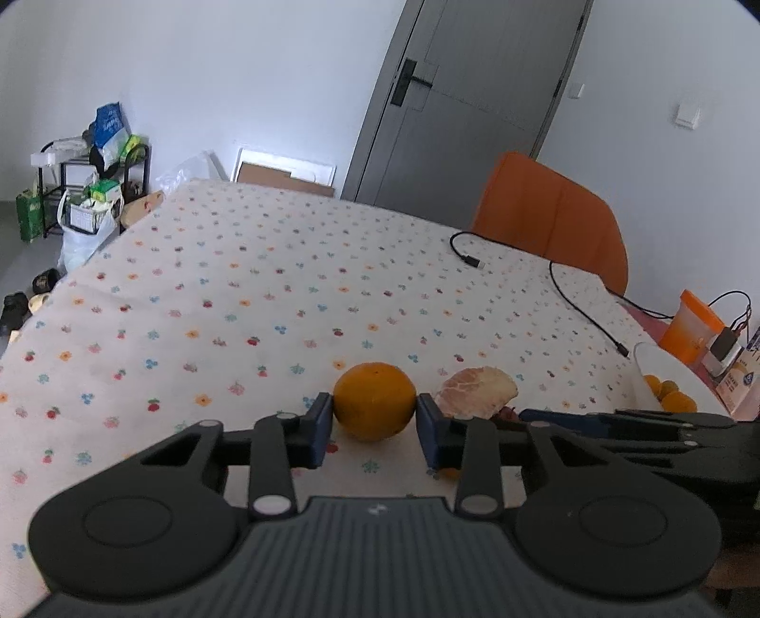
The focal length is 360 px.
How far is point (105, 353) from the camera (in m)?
0.150
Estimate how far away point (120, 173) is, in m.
1.221
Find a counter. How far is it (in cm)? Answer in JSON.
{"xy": [284, 284], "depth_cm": 25.7}
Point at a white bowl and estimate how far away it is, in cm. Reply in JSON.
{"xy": [665, 375], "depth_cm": 30.8}
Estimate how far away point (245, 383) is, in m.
0.173
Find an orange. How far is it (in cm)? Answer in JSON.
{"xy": [373, 402], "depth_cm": 14.3}
